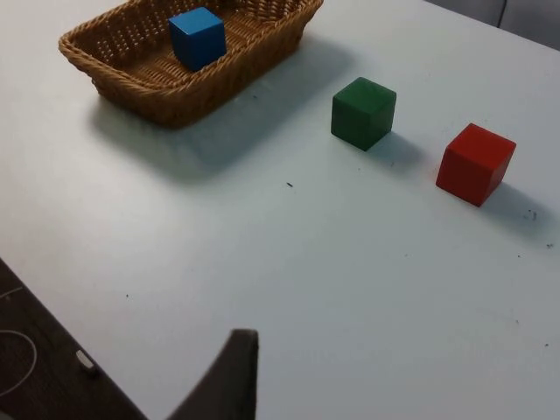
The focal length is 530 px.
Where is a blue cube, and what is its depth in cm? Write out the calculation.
Pixel: (197, 31)
Edges: (173, 47), (224, 30)
Size in pixels = sqrt((224 - 173)^2 + (47 - 30)^2) = 54 px
Actual size ≈ 6.9 cm
Depth = focal length * actual size / size in pixels = 530 * 6.9 / 54 = 67.7 cm
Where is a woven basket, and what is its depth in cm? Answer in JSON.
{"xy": [123, 48], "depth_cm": 68.6}
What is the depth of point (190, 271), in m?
0.487
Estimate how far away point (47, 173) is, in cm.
57.5
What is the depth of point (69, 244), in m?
0.510
